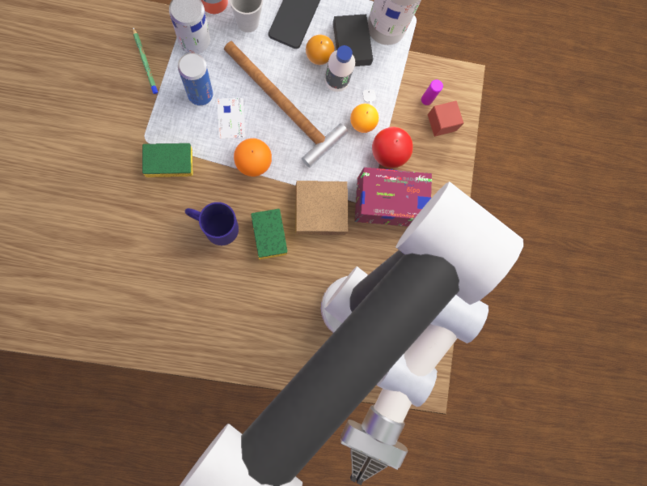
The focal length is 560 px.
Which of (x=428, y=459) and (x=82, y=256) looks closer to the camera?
(x=82, y=256)

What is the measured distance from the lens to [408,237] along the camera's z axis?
2.002 feet

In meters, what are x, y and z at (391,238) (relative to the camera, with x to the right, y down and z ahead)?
(0.140, -0.009, 1.173)

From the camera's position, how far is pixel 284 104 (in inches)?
45.81

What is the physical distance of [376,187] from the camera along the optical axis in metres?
1.096

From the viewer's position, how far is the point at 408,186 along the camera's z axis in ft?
3.616

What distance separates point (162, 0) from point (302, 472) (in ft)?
5.657

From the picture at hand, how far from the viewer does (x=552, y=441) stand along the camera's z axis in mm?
1957

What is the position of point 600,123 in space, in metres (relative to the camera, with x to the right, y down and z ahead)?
(1.054, -0.454, 2.146)

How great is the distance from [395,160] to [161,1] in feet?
4.490

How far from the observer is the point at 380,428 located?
92.6 centimetres

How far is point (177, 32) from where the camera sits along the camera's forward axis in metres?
1.113

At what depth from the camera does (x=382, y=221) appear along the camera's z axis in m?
1.143

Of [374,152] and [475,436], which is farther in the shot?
[475,436]

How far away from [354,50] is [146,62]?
43.3 cm

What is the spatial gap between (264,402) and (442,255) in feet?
4.654

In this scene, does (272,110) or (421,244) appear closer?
(421,244)
